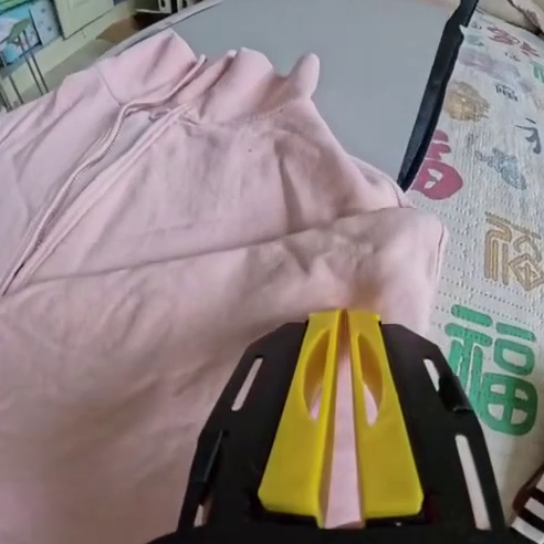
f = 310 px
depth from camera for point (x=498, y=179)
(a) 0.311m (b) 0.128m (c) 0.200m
(a) 0.311m
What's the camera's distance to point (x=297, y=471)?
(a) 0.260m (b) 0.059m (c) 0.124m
(b) 0.059m
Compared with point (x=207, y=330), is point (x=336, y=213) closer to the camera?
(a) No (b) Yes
(a) No
